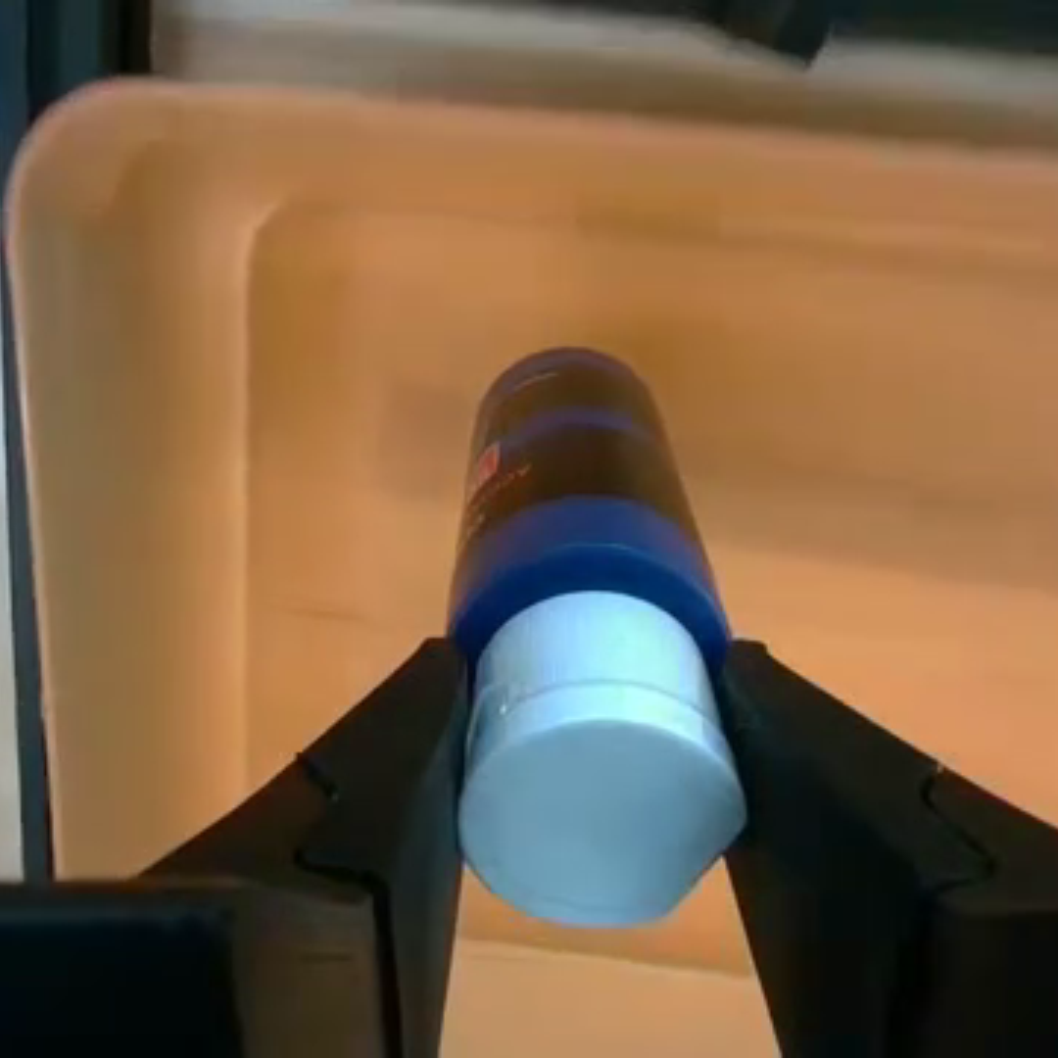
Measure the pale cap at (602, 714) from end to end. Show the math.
Physical size ≈ 3.1 cm
Edges: (602, 592), (602, 924)
Apparent size = 924 − 592 = 332 px
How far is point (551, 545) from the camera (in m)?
0.100
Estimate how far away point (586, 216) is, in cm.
17.8
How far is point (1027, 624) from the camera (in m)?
0.191
